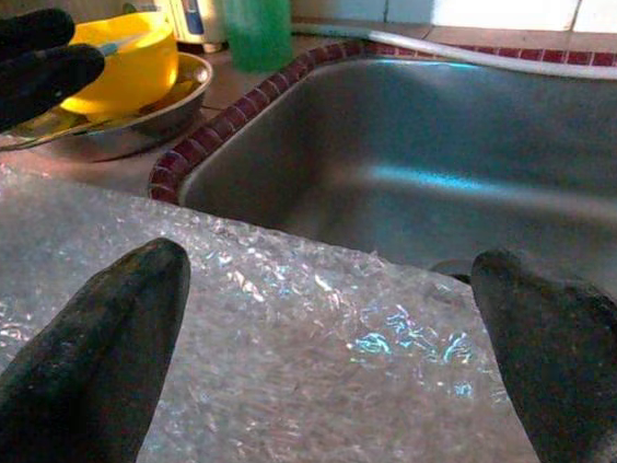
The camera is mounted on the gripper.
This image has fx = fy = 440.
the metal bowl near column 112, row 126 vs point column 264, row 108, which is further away point column 264, row 108
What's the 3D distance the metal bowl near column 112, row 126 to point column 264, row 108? 13.7 centimeters
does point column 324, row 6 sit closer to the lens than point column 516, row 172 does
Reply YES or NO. NO
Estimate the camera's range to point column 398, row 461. 11.8 centimeters
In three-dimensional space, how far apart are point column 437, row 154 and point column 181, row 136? 28.3 centimeters
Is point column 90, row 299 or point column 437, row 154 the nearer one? point column 90, row 299
